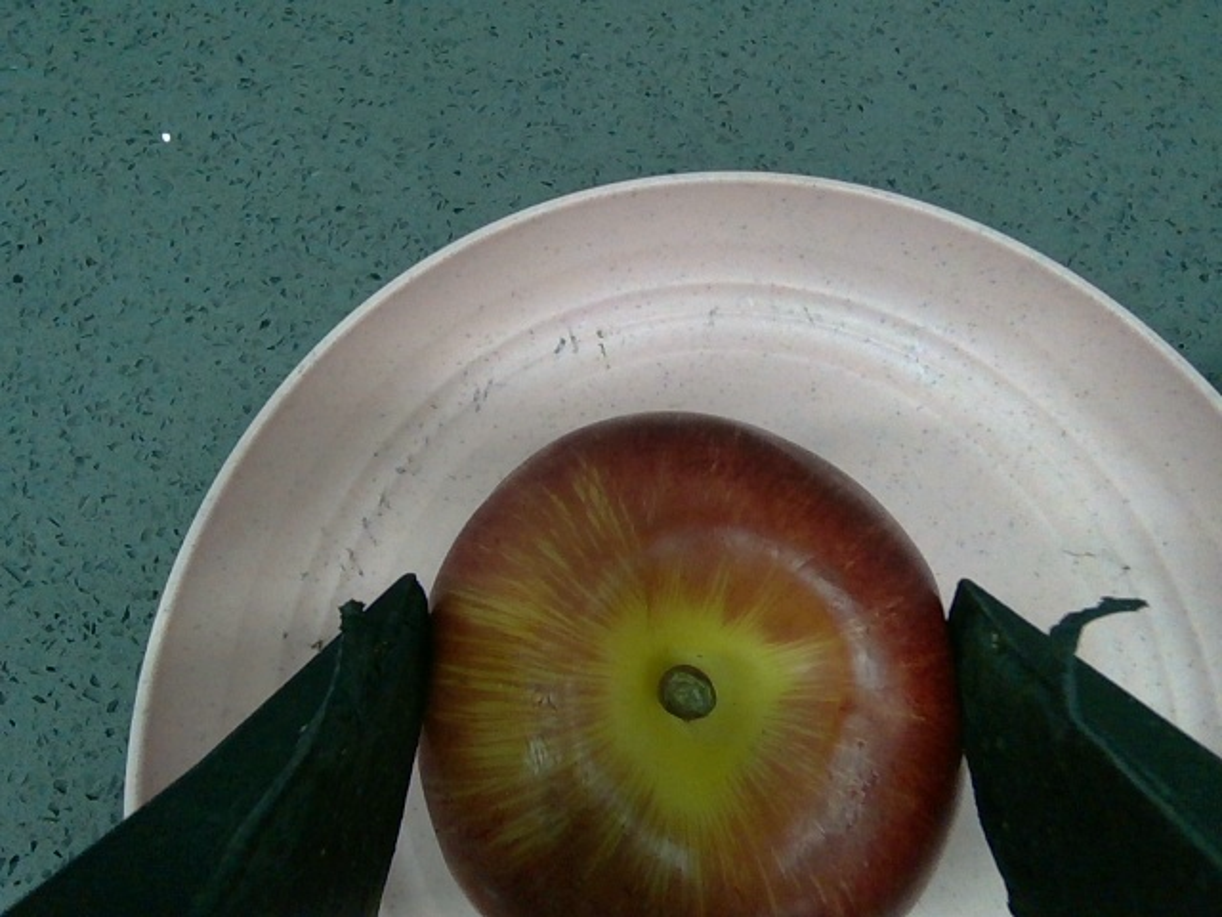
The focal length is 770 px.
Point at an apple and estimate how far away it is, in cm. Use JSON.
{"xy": [694, 715], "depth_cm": 8.6}
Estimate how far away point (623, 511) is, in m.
0.09
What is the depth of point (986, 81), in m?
0.22
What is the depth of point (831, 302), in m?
0.18
